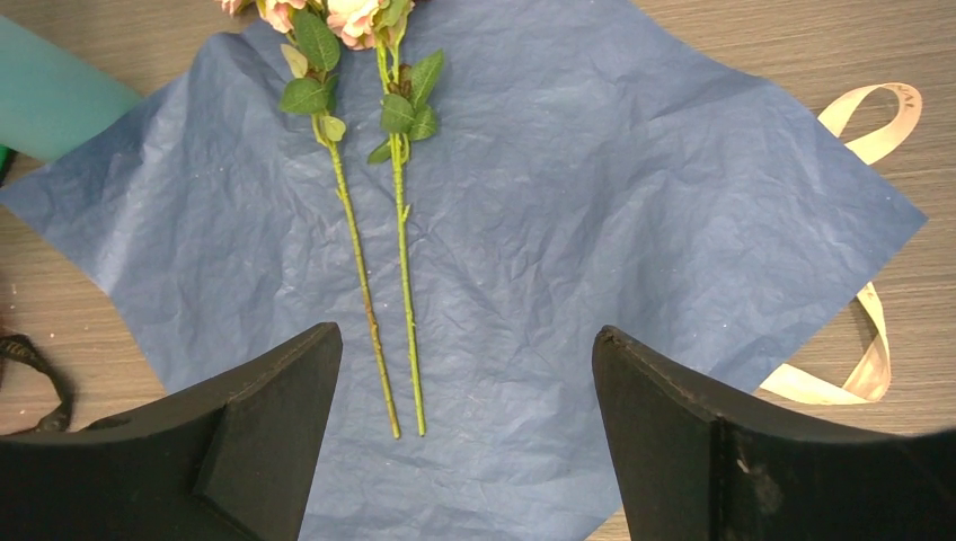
If someone crossed the teal vase at 64,100 over to the gripper's opposite side, would it move left or right as seen by the camera?
A. right B. left
A
Is it wrong to say that the cream ribbon at 791,383 sits left of the teal vase at 64,100 from the camera's point of view?
A. yes B. no
A
If someone who confuses left with right were asked to point at the object on the right here, which would they point at, the cream ribbon at 791,383 or the green stem at 327,143?
A. the cream ribbon B. the green stem
B
Is more or less of the green stem at 327,143 found on the photo's left half than on its right half?
A. more B. less
A
